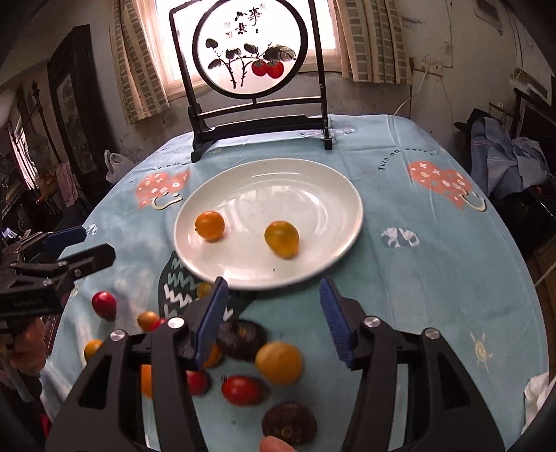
Input: For this image, is the camera closer to the spot at pixel <436, 268> or not, when compared with the spot at pixel <223, 69>? (Y/N)
Output: Y
Input: Depth estimate for the spot at pixel <418, 257>, please. Measure in cm.
Output: 20.1 centimeters
Input: Can you tell me whether the spot at pixel <308, 185> or the spot at pixel <367, 68> is closer to the camera?
Output: the spot at pixel <308, 185>
Input: Please tell me the depth of the spot at pixel <424, 105> as seen from the camera. Measure in cm.
Output: 80.4 centimeters
